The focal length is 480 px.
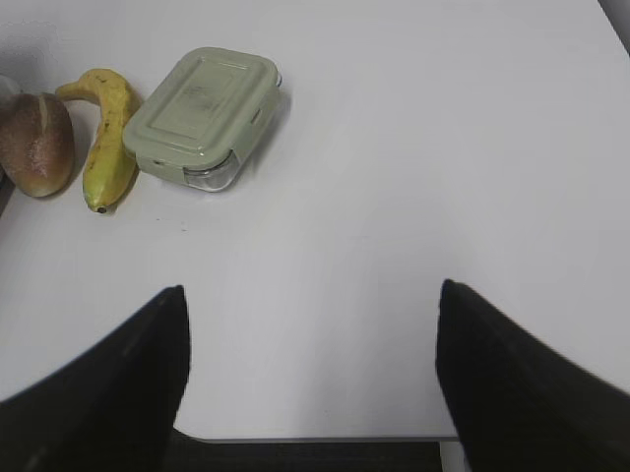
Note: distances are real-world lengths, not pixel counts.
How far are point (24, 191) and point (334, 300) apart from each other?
29.3 centimetres

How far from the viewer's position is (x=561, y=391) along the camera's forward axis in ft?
0.243

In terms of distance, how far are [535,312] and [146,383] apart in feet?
1.081

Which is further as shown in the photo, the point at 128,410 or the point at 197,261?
the point at 197,261

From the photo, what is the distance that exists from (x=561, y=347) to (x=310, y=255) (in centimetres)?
19.5

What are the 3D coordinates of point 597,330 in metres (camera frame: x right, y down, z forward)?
(0.199, 0.080, 0.346)

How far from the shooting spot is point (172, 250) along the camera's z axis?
1.350ft

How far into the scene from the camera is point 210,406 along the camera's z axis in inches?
13.24

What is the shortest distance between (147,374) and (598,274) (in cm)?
37.0

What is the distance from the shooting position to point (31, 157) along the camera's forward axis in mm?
420

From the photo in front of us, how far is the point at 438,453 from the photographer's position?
1.045ft

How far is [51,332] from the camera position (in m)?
0.377

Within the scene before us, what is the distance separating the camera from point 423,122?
47.4cm

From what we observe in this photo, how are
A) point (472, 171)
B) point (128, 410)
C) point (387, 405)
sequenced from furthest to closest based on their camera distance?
point (472, 171) → point (387, 405) → point (128, 410)

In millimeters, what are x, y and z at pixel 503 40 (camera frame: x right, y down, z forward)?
(204, -195, 534)

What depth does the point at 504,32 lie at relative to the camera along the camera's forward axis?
541 mm

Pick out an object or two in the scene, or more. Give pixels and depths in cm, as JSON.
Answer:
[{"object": "lunch box", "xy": [202, 115], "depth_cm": 41.1}]

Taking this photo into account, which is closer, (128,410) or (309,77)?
(128,410)
